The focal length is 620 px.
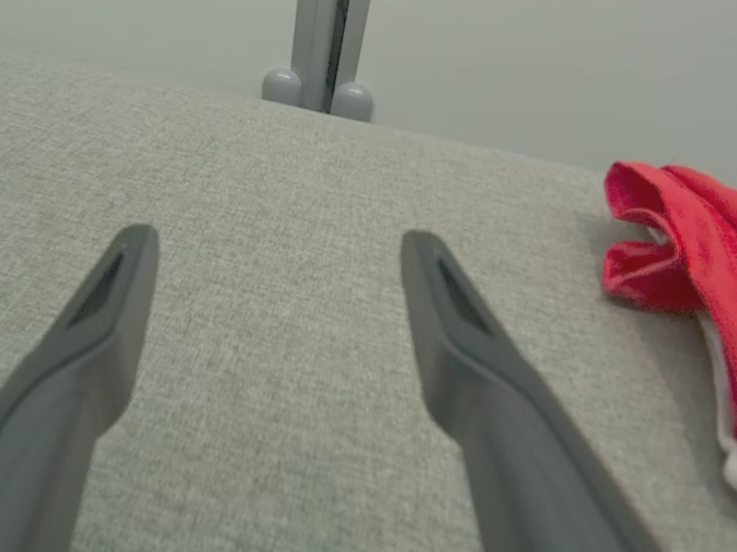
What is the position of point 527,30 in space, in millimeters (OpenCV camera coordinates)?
(132, -204, 513)

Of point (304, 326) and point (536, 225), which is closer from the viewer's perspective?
point (304, 326)

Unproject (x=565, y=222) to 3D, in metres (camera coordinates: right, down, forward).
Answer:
(0.079, -0.022, 0.260)

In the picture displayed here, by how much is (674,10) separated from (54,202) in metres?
0.483

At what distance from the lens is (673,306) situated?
0.720ft

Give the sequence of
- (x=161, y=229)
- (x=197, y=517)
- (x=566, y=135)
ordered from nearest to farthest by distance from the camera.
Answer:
(x=197, y=517) < (x=161, y=229) < (x=566, y=135)

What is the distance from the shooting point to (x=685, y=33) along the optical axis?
0.498 meters

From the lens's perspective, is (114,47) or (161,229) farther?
(114,47)

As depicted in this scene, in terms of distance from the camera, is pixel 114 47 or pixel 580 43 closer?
pixel 580 43

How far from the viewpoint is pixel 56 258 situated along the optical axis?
0.184 m

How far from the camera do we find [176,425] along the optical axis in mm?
152

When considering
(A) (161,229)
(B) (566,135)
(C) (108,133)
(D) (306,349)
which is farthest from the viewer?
(B) (566,135)

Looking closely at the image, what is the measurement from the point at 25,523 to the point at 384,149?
24.4 centimetres

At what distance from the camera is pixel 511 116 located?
0.568 m

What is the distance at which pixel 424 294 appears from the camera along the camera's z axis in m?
0.096

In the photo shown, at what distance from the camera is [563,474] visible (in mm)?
71

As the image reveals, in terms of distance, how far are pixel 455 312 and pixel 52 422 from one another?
55 millimetres

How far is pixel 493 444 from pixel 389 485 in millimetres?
84

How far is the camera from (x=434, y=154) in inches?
11.47

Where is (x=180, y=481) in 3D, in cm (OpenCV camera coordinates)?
(-4.4, 4.8, 14.3)

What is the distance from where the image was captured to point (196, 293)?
185 mm

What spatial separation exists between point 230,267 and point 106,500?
0.082 metres

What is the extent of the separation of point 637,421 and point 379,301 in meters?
0.079
